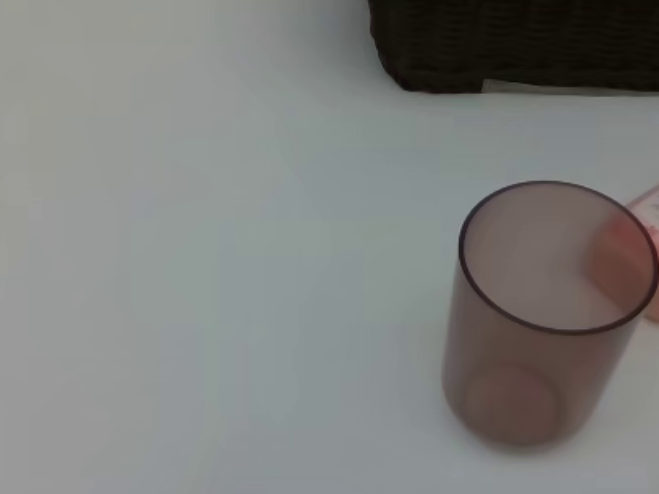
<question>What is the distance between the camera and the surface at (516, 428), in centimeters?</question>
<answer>The range from the camera to the surface at (516, 428) is 36.9 cm.</answer>
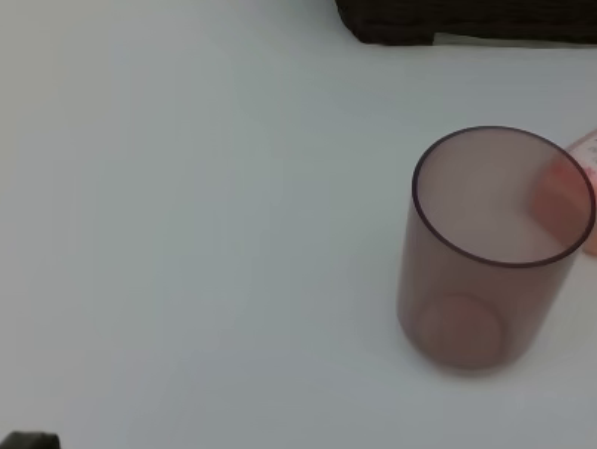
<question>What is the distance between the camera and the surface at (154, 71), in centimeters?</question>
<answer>The range from the camera to the surface at (154, 71) is 51.2 cm.</answer>
